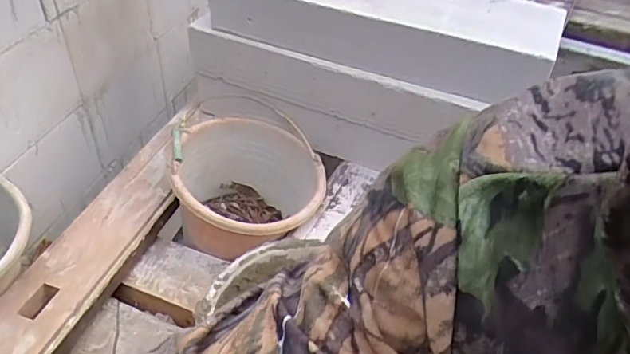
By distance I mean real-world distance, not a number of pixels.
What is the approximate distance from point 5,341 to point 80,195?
536 mm

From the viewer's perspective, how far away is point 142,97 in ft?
4.46

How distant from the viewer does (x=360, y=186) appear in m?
0.99

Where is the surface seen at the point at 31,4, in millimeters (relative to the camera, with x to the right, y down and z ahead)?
(-511, -311, 938)

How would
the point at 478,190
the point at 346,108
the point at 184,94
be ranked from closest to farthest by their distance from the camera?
1. the point at 478,190
2. the point at 346,108
3. the point at 184,94

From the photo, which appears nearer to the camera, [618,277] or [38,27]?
[618,277]

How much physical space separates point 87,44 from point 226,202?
0.45 m

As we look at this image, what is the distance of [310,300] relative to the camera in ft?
0.75

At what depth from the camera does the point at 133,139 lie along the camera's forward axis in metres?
1.35

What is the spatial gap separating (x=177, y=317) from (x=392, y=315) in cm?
70.7

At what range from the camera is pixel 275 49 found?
37.27 inches

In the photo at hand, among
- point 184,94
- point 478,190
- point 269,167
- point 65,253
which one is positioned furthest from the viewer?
point 184,94

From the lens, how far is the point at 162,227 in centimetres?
94.0

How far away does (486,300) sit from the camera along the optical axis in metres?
0.19

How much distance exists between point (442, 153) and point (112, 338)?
73.7 centimetres

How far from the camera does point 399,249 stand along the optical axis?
0.706ft

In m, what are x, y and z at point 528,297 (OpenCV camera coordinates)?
(0.079, 0.045, 0.192)

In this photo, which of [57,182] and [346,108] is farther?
[57,182]

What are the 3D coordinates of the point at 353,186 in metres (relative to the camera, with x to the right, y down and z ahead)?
(0.073, 0.017, 0.985)

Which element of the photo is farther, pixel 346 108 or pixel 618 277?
pixel 346 108

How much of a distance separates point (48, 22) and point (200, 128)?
0.36 m

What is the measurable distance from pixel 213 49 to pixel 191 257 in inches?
16.06

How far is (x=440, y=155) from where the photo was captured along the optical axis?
0.713 ft
